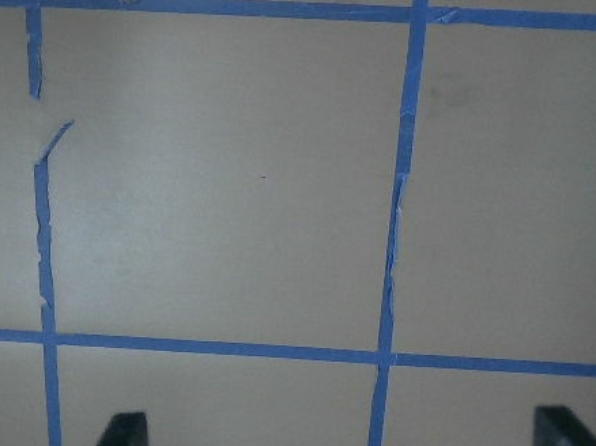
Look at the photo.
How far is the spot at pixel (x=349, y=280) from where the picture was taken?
around 44.8 cm

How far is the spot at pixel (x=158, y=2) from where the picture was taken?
around 39.4 cm

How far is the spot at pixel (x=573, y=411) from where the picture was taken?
around 47.4 cm

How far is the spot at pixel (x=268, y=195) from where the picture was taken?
around 43.1 cm

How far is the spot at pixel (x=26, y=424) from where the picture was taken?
around 49.5 cm

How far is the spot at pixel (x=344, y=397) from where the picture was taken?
around 47.8 cm

